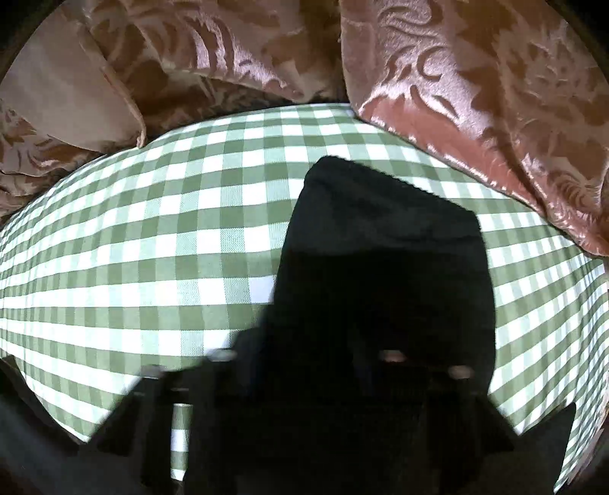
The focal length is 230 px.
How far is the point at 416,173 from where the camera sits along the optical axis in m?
0.15

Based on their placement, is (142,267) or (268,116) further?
(268,116)

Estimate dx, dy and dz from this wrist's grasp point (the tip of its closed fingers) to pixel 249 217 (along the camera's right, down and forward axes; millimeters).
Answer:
(-33, -58, 4)

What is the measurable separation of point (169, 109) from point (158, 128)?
0.067 feet

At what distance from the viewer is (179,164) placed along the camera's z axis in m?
0.15

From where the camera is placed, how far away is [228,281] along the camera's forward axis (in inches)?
4.77

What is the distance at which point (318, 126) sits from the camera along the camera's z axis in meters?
0.16

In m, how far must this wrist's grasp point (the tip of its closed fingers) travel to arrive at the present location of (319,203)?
0.07

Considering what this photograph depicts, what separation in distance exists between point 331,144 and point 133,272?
0.526 ft

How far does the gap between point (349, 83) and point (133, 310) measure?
22.7 centimetres

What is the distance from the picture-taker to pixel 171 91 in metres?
0.14

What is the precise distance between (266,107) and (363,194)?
0.456 ft

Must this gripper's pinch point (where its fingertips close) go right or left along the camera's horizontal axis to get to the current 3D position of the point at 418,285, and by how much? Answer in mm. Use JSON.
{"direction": "right", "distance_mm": 65}

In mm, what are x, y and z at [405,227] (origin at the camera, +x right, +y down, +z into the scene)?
(61, -17, 132)

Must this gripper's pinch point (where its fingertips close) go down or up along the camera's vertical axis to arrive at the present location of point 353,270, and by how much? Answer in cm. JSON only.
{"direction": "up", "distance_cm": 2.8}

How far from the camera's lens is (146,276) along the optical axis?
0.12 m

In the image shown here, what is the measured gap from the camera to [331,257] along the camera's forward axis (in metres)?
0.12

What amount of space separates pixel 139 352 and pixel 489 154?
30.0 centimetres

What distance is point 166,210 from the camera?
0.442 feet

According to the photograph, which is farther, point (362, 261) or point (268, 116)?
point (268, 116)

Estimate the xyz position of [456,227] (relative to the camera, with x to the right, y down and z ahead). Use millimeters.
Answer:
(102, -18, 132)

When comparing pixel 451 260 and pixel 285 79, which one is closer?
pixel 451 260

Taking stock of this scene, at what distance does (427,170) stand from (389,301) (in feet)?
0.35

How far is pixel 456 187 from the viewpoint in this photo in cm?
14.9

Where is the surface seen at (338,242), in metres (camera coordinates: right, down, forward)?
(0.019, -0.007, 0.127)
